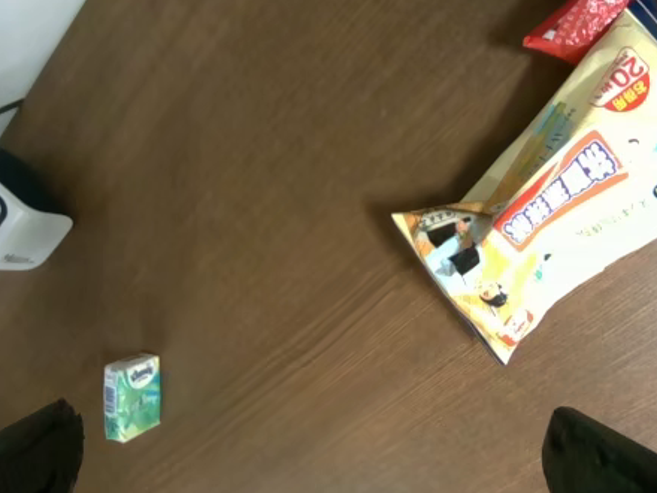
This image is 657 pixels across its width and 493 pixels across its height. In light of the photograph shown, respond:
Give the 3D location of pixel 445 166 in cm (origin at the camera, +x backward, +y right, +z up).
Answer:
(-38.9, 9.3, 6.3)

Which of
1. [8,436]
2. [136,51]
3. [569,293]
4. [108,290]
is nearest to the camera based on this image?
[8,436]

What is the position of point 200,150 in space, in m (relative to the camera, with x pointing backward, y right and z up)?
(-0.456, -0.121, 0.091)

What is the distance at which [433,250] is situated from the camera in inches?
13.75

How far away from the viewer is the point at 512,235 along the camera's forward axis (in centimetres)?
32.8

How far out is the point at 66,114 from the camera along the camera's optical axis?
50.2 centimetres

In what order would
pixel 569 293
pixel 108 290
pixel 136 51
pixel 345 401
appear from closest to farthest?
pixel 569 293, pixel 345 401, pixel 136 51, pixel 108 290

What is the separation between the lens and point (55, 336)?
1.762 feet

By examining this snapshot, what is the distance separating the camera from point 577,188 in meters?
0.32

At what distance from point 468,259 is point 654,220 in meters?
0.12

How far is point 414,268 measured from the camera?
1.325 feet

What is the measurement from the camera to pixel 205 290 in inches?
18.45

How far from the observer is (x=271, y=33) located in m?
0.42

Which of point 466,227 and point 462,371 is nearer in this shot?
point 466,227

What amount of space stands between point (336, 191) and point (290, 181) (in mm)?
44

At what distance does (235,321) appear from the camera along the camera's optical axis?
0.46 meters

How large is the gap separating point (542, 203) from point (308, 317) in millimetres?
217

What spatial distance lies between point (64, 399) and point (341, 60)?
0.48m

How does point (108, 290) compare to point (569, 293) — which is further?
point (108, 290)

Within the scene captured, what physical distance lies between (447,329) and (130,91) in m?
0.38

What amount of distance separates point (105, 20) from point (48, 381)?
40.4cm

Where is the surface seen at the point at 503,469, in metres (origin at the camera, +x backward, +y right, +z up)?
(-0.396, 0.143, -0.182)

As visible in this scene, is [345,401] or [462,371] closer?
[462,371]
